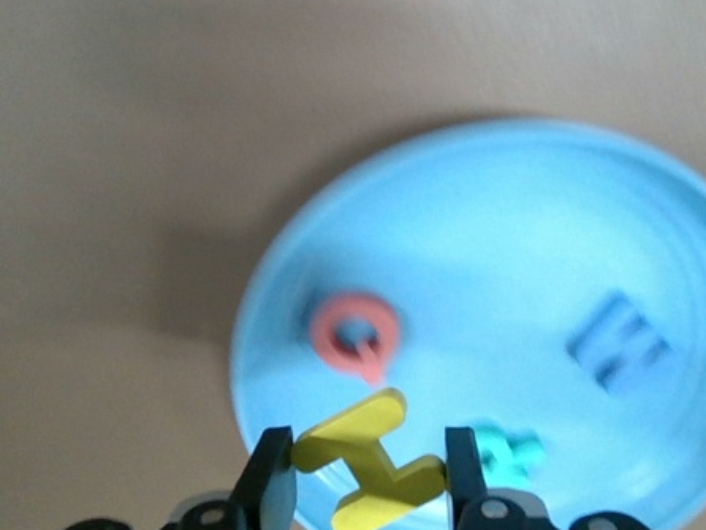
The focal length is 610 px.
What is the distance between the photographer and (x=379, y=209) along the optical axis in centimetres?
21.1

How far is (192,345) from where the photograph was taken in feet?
0.80

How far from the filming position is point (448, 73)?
0.648ft

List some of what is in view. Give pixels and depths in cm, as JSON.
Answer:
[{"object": "blue plate", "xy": [532, 247], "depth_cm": 21.7}]

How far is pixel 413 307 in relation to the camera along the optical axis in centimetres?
23.0

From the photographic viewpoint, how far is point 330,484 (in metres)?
0.25

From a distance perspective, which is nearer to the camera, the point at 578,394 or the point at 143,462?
the point at 578,394

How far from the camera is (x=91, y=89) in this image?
0.21 metres

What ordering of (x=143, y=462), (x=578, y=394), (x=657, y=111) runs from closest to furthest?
1. (x=657, y=111)
2. (x=578, y=394)
3. (x=143, y=462)

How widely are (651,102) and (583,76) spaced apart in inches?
1.02

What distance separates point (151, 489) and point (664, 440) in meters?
0.22

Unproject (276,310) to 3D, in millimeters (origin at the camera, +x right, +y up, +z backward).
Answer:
(-27, -16, -222)

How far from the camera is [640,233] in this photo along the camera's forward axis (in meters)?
0.21

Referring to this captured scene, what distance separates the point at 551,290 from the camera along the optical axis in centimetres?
22.4

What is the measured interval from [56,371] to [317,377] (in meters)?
0.10

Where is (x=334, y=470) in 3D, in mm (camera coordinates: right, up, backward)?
(-7, -83, -252)

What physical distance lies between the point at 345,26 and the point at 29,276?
147 millimetres

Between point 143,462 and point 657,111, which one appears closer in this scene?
point 657,111
